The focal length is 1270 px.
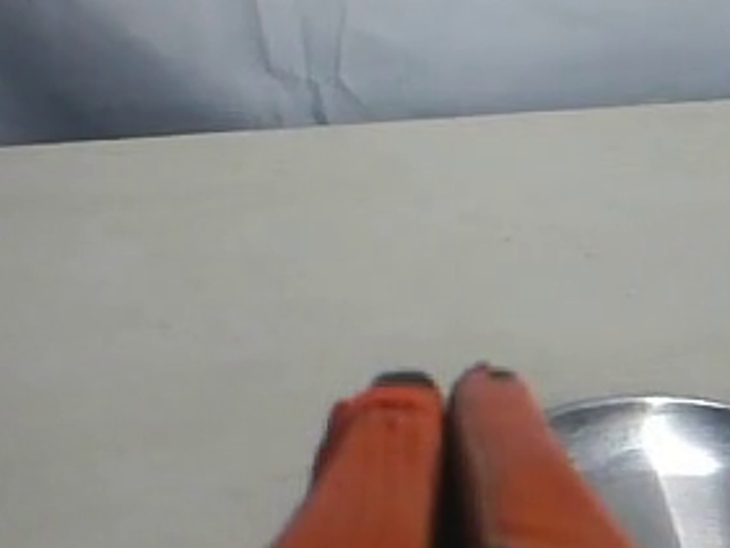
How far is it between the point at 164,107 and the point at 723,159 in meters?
0.31

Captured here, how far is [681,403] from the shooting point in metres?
0.54

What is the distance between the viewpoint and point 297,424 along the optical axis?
0.53 metres

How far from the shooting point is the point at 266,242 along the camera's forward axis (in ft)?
1.98

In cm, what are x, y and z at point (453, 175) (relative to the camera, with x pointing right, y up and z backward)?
(4.5, 5.1, -65.5)

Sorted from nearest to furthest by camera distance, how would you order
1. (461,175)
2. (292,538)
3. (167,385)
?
(292,538) → (167,385) → (461,175)

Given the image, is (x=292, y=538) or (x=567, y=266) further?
(x=567, y=266)

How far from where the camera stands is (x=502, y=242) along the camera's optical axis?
24.48 inches

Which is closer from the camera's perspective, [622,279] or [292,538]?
[292,538]

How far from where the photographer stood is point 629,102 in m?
0.76

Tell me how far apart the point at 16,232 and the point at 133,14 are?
132 mm

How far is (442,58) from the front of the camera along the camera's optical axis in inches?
27.94

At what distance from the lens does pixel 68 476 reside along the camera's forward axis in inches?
19.85

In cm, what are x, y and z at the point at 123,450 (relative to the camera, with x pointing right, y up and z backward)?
(-9.3, -6.7, -51.4)

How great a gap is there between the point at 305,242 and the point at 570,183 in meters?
0.15

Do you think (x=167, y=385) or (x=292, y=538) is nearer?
(x=292, y=538)

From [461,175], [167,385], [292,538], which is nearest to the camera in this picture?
[292,538]

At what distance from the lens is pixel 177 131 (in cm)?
70.9

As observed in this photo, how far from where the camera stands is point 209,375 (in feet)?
1.79

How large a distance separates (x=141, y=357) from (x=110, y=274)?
0.05 metres

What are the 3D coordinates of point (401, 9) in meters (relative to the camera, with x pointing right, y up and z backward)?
(0.019, 0.143, -0.679)

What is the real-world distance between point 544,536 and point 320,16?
0.61 m

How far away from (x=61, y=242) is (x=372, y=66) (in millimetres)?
207
